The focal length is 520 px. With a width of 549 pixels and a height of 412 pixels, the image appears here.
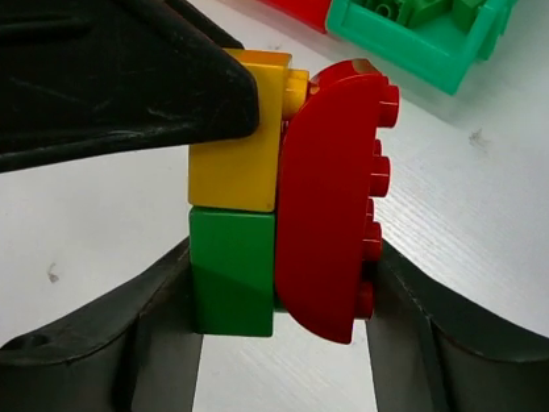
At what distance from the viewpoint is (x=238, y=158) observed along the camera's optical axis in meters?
0.11

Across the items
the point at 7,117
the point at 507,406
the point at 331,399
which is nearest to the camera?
the point at 507,406

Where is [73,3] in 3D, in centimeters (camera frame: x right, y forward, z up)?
(-3.5, 8.8, 3.5)

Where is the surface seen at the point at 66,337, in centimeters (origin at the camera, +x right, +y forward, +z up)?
(-3.1, 7.9, -2.0)

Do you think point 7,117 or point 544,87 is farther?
point 544,87

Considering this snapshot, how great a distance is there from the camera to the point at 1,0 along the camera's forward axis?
3.37 inches

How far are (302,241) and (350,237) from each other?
1.1 cm

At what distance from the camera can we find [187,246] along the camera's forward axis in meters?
0.13

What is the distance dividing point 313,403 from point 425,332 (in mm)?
294

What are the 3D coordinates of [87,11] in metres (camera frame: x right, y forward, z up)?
(-0.033, 0.089, 0.034)

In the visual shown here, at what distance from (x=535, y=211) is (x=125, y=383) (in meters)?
0.35

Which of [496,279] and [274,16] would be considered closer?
[496,279]

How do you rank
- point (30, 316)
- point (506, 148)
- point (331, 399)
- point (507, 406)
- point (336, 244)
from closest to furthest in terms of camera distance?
point (507, 406), point (336, 244), point (331, 399), point (506, 148), point (30, 316)

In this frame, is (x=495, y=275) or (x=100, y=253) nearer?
(x=495, y=275)

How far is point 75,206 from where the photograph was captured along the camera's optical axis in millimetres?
453

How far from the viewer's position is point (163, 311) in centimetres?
9.9

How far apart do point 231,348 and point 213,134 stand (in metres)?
0.30

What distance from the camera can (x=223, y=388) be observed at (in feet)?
1.21

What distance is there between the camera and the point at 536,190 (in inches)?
14.36

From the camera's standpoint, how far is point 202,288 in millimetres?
125

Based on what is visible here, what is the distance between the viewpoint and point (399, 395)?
0.325ft

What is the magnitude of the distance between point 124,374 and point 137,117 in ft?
0.15

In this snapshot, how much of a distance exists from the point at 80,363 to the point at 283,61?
0.239 feet
